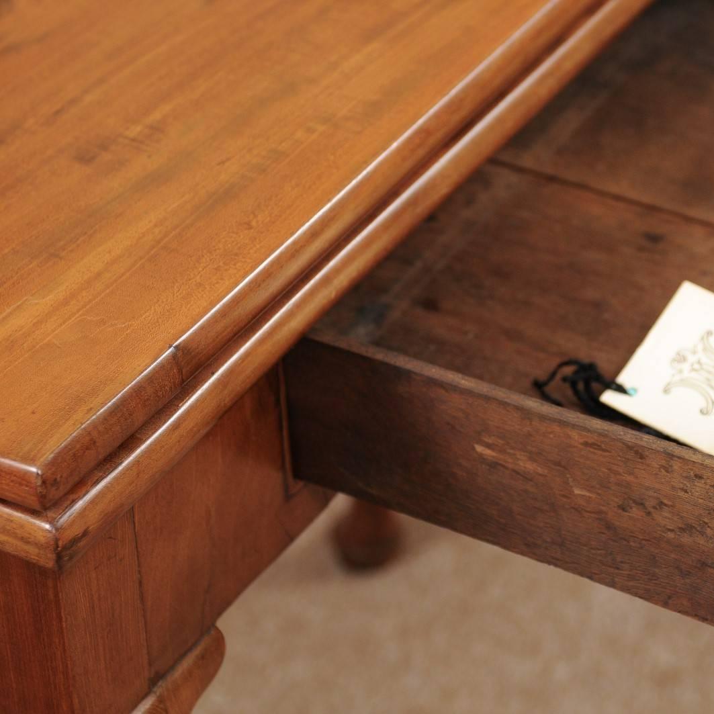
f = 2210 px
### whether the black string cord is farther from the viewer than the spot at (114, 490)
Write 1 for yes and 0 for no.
1

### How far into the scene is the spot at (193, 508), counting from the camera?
73.5cm.

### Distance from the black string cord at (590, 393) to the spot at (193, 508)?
15.5cm.

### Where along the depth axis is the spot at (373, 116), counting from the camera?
75.2cm.

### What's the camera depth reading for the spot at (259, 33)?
79.9cm.

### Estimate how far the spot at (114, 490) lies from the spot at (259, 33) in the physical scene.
21.9cm.

